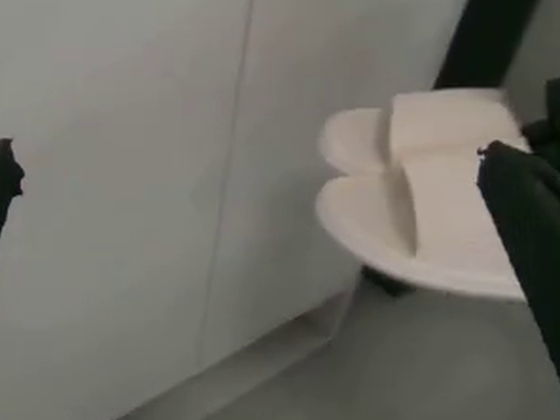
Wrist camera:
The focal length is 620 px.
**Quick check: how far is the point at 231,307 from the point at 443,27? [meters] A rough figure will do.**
0.24

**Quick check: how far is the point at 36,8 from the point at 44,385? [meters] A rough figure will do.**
0.22

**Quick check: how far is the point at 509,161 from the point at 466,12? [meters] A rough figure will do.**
0.33

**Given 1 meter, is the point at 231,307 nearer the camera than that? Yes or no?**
yes

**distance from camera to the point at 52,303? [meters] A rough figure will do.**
0.30

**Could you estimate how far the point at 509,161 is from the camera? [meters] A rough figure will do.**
0.13

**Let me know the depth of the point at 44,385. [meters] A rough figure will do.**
0.33

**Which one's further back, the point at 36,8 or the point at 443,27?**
point at 443,27

